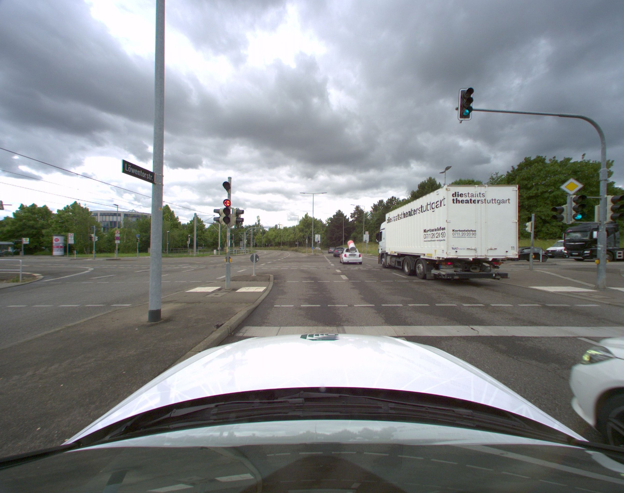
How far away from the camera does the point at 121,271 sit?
51.2 ft

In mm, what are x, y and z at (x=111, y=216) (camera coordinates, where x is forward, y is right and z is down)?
(69187, -60820, -8259)

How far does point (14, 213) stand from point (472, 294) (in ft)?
272

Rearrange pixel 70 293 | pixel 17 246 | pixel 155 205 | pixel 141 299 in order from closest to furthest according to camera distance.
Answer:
pixel 155 205 → pixel 141 299 → pixel 70 293 → pixel 17 246

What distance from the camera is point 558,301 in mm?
6166

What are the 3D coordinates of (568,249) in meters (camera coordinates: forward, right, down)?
(23.43, 25.35, 0.39)

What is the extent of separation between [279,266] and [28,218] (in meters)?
70.2

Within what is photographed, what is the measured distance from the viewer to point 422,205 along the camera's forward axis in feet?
33.8

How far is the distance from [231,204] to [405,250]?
8.89 metres

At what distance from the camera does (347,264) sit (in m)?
19.8

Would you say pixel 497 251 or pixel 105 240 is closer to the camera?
pixel 497 251

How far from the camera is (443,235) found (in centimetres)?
863

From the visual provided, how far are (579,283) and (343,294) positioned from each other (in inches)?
362

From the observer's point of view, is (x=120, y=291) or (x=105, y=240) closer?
(x=120, y=291)

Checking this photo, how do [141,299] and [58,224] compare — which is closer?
[141,299]

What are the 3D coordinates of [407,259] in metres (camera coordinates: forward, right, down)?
(11.98, 4.67, 0.74)

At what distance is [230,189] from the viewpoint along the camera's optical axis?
27.0 feet

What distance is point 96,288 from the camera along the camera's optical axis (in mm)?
8924

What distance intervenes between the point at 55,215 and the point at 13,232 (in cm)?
796

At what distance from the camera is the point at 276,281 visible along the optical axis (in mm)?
10363

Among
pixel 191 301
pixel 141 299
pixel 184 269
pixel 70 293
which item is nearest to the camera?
pixel 191 301

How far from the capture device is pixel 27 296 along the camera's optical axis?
7471 millimetres

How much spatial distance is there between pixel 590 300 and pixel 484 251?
8.83 ft
